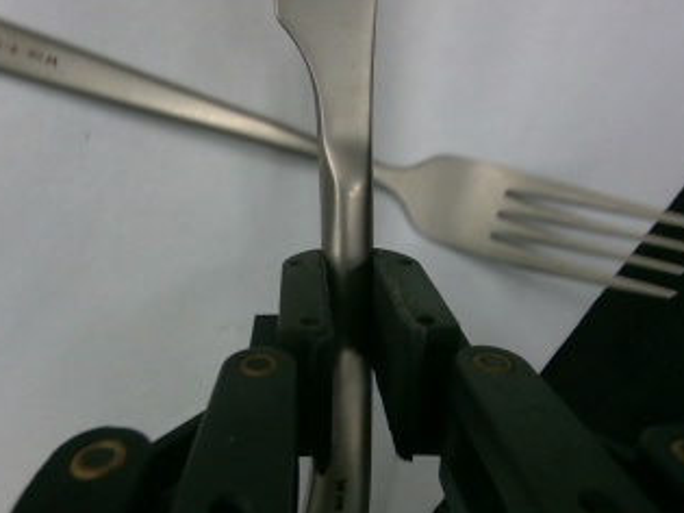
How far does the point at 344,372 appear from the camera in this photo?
3.67 inches

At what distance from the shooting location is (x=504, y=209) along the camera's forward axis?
129mm

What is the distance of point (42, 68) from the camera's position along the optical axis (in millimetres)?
116

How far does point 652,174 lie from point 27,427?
0.182 m

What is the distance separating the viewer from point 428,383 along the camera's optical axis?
7.4 cm

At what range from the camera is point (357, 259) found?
91mm

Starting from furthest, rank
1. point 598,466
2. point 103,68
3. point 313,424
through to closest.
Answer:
point 103,68 → point 313,424 → point 598,466

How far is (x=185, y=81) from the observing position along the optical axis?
4.76 inches

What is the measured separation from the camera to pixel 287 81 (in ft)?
0.403

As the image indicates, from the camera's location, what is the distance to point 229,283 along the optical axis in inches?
4.87

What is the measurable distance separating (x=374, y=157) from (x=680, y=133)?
82mm

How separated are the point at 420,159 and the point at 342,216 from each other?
4.6cm

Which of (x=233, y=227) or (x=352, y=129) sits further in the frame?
(x=233, y=227)

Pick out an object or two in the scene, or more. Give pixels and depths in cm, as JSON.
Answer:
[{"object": "knife", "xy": [346, 127], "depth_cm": 8.7}]

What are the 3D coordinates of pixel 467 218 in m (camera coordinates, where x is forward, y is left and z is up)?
(0.128, -0.033, 0.010)

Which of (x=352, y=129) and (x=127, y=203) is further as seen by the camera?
(x=127, y=203)

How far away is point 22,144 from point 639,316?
17.2 centimetres

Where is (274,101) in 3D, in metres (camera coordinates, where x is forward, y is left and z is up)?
(0.123, 0.018, 0.041)
